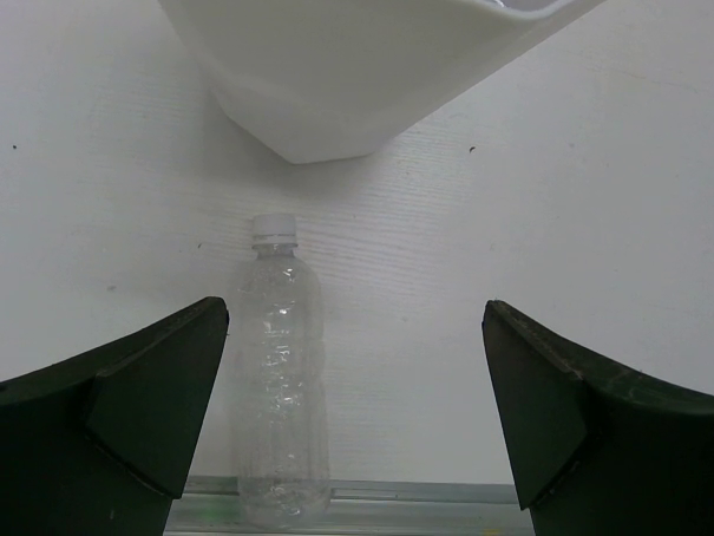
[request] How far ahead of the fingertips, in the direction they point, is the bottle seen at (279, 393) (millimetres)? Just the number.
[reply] 62
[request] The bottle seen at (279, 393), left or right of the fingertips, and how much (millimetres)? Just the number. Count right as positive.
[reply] -64
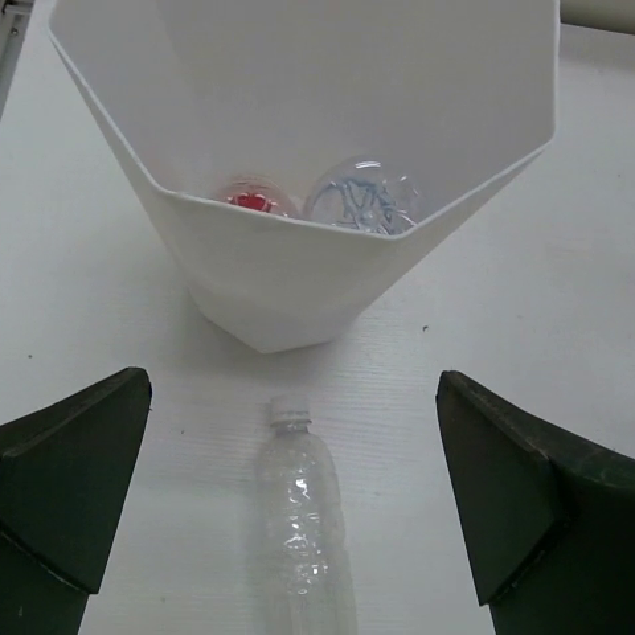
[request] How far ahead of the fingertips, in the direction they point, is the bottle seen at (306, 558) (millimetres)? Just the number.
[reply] 33
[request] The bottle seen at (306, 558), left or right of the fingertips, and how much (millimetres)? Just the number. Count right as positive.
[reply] +3
